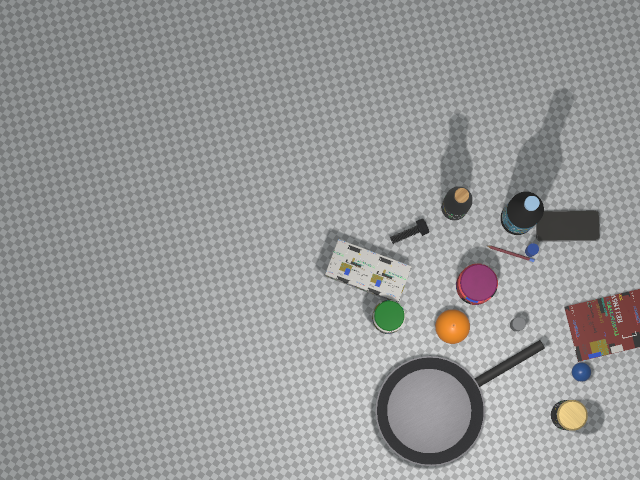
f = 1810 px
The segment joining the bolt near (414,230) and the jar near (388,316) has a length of 22cm.
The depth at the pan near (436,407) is 402cm.
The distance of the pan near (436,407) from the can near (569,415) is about 30cm.
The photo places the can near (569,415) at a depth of 390cm.
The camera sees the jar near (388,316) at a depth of 393cm.
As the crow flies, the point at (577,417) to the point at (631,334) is 25cm.
